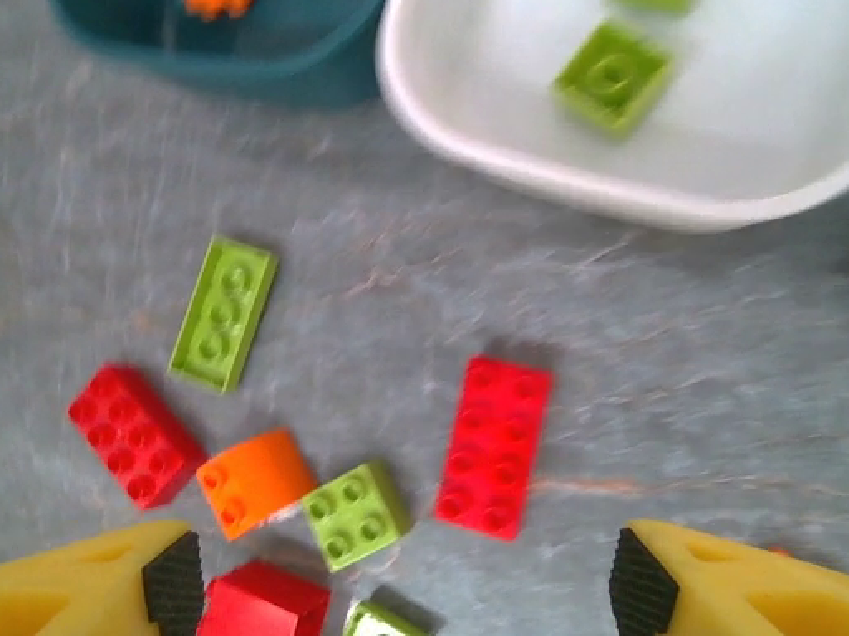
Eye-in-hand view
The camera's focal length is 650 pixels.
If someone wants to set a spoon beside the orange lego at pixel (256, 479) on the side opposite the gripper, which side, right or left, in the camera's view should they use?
Left

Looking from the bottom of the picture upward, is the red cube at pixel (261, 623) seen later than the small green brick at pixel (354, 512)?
No

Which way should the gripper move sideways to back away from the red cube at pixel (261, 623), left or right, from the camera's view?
Right

